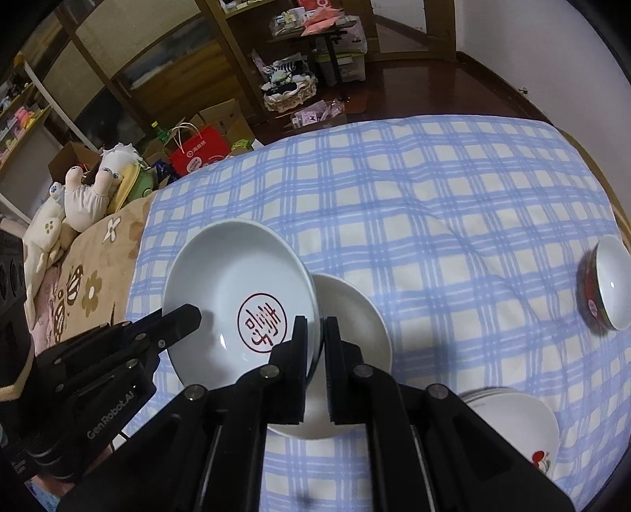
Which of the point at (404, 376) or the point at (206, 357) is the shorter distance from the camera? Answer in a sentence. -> In the depth comparison of the point at (404, 376) and the point at (206, 357), the closer one is the point at (206, 357).
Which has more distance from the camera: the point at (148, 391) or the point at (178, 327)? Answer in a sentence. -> Comparing the point at (178, 327) with the point at (148, 391), the object at greater depth is the point at (178, 327).
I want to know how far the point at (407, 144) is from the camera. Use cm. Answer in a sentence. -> The camera is separated from the point at (407, 144) by 30.2 cm.
